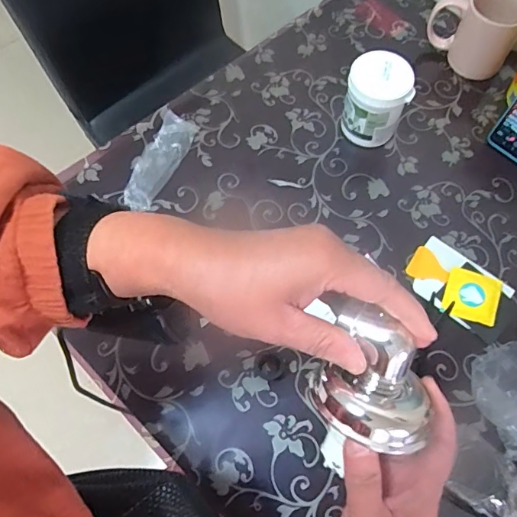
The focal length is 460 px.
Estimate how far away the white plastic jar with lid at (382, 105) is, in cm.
63.7
